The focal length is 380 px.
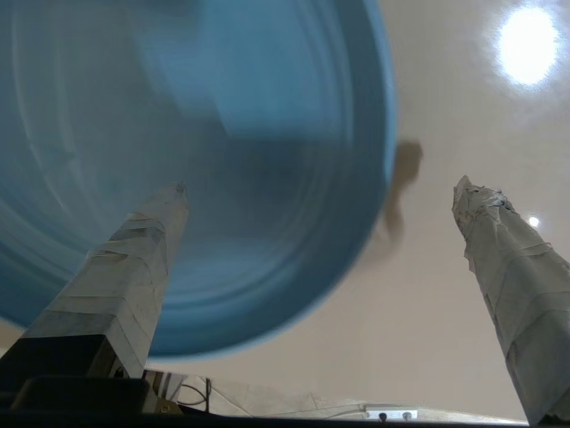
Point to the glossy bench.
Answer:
(505, 149)

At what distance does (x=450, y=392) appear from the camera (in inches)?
7.28

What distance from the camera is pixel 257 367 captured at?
19.3 cm

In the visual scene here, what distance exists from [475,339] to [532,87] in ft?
0.35

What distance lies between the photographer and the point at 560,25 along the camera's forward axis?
121 millimetres

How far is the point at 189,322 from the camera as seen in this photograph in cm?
18.7

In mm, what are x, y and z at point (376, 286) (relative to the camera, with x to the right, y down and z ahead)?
(39, 31, 164)

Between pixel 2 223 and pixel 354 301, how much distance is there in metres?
0.17

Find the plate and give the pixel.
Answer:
[149,149]

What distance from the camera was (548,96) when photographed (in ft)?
0.43

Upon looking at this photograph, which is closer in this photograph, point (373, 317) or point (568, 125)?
point (568, 125)

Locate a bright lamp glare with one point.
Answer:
[528,44]

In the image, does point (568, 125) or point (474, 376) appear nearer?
point (568, 125)

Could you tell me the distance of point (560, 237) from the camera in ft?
0.48

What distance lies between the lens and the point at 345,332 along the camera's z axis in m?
0.17

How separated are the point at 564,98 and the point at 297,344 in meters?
0.15

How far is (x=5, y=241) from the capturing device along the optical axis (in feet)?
0.58

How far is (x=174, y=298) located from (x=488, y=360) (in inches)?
5.92

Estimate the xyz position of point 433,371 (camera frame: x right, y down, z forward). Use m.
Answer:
(0.070, 0.074, 0.179)
